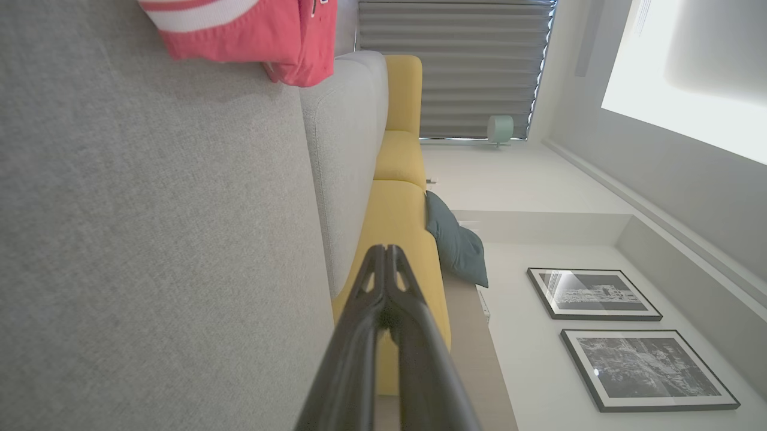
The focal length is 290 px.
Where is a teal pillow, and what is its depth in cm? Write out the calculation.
Location: (459, 243)
Opposite edges: (440, 199), (472, 282)
Span in the image = √((472 - 440)² + (282 - 199)²) = 89 px
Real span ≈ 45.8 cm
Distance from the camera = focal length · real span / span in the image = 290 · 45.8 / 89 = 149.2 cm
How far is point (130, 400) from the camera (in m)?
0.138
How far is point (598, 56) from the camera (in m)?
2.747
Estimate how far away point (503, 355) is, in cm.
138.1
